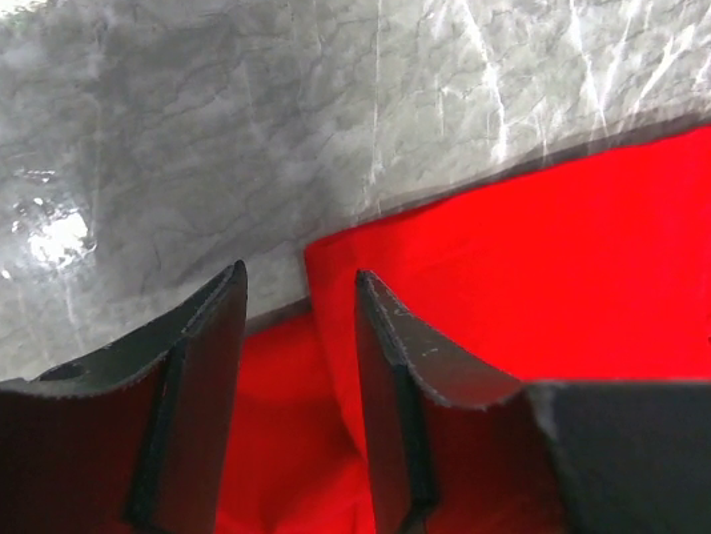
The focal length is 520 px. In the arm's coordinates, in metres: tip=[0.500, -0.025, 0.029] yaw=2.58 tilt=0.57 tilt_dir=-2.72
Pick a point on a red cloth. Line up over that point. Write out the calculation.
Red cloth: pixel (595, 267)
Spot straight below the gripper: (285, 256)
Gap right in the picture: about 0.125 m
Gap up in the picture: about -0.023 m
Picture right, in the arm's axes = (cos(yaw), sin(yaw)) = (cos(2.58), sin(2.58)) = (-0.846, 0.533)
Picture up, in the arm's axes = (-sin(yaw), cos(yaw)) = (-0.533, -0.846)
Move = gap right * picture right + gap up * picture up = 0.125 * (-0.846, 0.533) + (-0.023) * (-0.533, -0.846) = (-0.093, 0.086) m
Goal = tip + move = (0.500, -0.025) + (-0.093, 0.086) = (0.407, 0.061) m
Distance to move = sqrt((-0.093)^2 + 0.086^2) = 0.127 m
Lined up before the move (within 0.02 m)? 0.127 >= 0.02, so no
